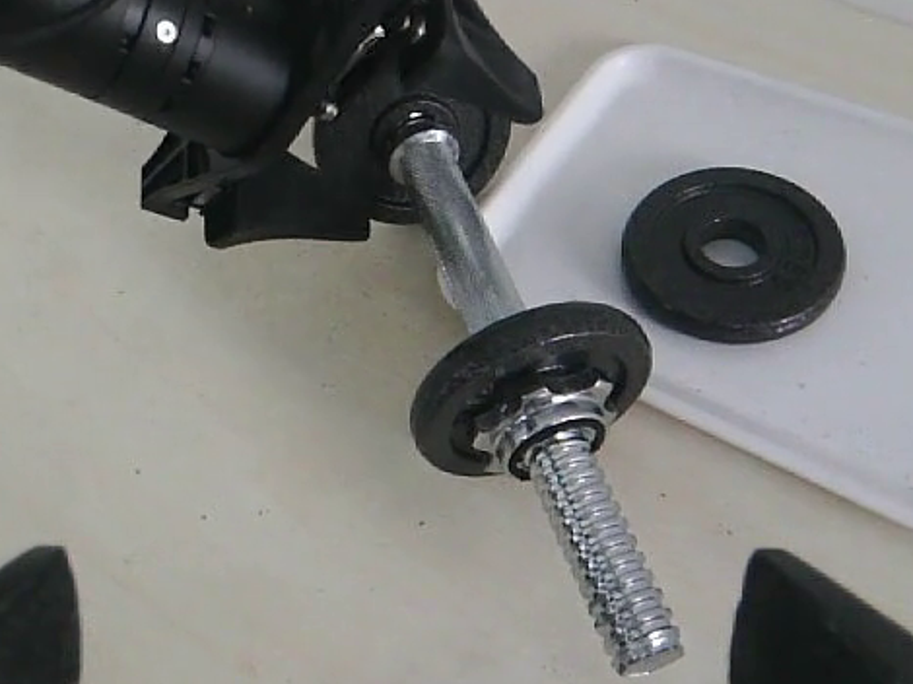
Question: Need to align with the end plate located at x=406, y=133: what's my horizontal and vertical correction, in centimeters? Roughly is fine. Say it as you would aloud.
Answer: Left by zero centimetres, up by two centimetres

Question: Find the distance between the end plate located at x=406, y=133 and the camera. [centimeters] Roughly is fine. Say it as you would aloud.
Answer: Forty-two centimetres

